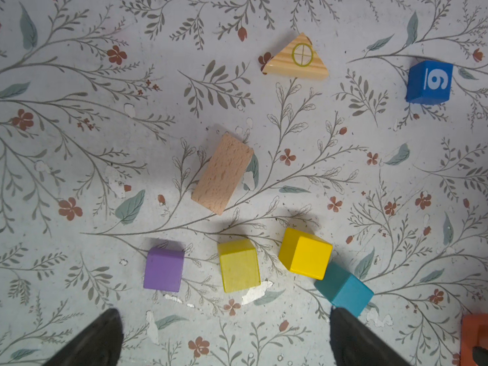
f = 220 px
If a person looks straight into the lens, is the blue cube at (429, 74) on their right side relative to the purple cube at (164, 261)?
Options: no | yes
Answer: no
Treating the image as a 2D array with row 0 at the bottom, is the purple cube at (164, 261) in a lower-numbered row than the wooden triangle?
Options: no | yes
Answer: yes
Would a right-to-left scan of this photo reach the purple cube at (164, 261) before the wooden triangle?
Options: no | yes
Answer: no
After trading the spots of the blue cube at (429, 74) and the wooden triangle, which way would the blue cube at (429, 74) have moved in the picture, left or right?
Options: right | left
Answer: left
